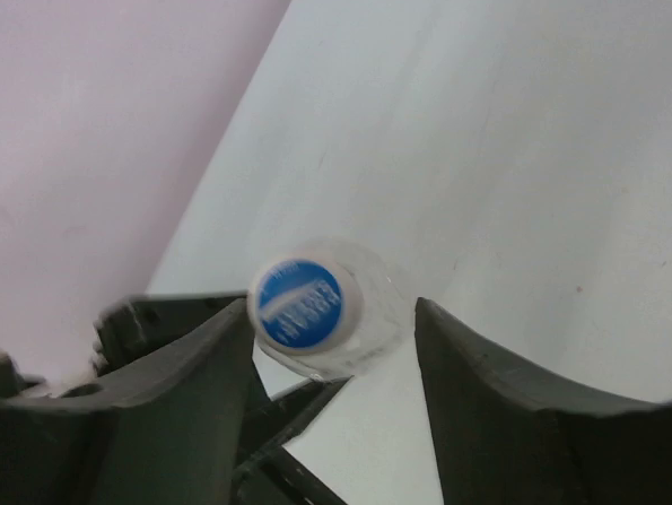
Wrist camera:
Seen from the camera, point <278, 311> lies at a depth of 0.128 m.
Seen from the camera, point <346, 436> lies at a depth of 0.417 m.
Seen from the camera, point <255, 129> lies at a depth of 0.691 m.
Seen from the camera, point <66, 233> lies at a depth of 0.646 m.
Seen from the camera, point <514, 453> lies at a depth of 0.069 m.
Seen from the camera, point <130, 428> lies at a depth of 0.063 m.
